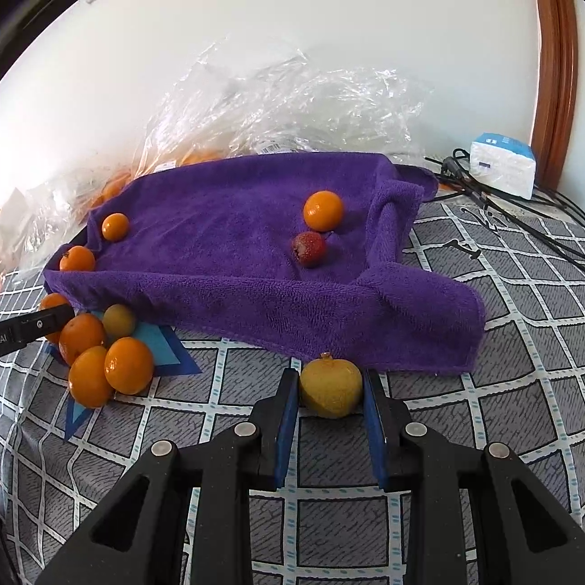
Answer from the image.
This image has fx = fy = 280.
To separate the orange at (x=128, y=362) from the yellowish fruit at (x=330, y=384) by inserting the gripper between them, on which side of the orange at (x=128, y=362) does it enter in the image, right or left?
Right.
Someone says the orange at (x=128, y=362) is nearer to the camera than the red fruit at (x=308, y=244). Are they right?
Yes.
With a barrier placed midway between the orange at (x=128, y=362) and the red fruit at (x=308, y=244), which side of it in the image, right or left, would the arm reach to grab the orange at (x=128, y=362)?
Left.
